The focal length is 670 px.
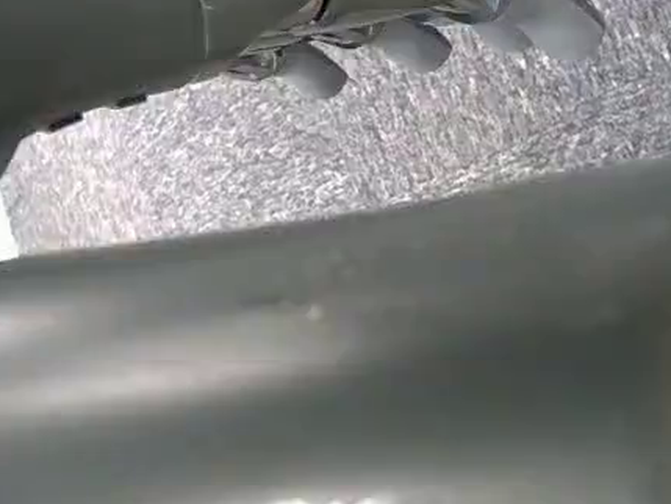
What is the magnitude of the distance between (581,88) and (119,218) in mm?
908

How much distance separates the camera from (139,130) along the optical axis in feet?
3.79

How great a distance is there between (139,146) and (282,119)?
1.200 ft

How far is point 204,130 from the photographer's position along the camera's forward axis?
40.58 inches

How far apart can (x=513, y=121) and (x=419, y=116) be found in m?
0.12

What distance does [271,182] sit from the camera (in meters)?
0.95

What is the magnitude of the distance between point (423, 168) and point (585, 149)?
20.0cm

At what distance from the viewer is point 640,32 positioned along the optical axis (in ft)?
1.82

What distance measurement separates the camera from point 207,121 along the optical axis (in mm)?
1022

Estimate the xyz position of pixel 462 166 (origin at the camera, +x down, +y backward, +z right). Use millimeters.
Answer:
(-93, -721, 139)

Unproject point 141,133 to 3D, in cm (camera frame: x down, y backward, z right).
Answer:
(-19.9, -115.4, -32.1)

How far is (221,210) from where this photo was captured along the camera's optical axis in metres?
1.04

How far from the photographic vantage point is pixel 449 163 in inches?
28.87

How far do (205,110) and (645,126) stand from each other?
65.8 centimetres

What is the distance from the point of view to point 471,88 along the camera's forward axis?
69.2 cm

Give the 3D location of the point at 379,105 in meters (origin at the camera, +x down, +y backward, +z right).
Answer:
(-0.173, -0.785, 0.053)

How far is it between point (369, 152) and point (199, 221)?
0.39m

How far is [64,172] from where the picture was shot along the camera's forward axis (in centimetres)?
137.4
